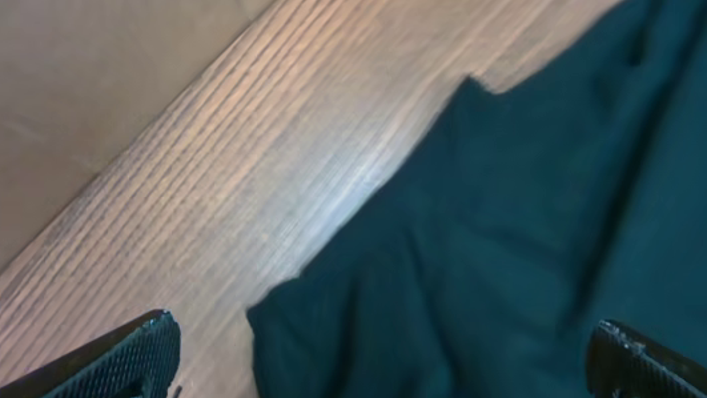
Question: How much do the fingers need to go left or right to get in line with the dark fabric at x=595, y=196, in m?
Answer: right 0.129 m

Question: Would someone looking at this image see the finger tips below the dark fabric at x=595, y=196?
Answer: yes

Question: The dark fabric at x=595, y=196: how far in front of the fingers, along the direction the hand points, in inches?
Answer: 6.5 in

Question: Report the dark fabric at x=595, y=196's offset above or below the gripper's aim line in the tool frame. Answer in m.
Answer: down 0.053 m

